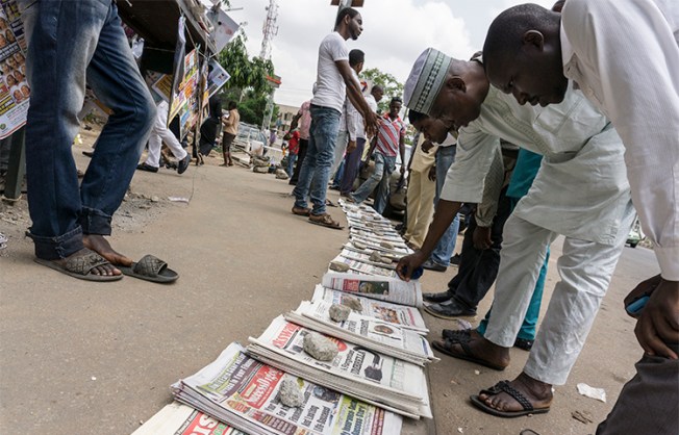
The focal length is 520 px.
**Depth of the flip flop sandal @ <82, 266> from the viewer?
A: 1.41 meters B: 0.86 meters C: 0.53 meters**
A

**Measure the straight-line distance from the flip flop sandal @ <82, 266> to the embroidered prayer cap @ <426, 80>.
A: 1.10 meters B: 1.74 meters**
A

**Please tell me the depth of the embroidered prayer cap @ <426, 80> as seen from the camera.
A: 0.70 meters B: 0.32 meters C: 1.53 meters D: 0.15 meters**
C

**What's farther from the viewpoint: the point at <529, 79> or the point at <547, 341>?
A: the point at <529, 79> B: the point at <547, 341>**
B

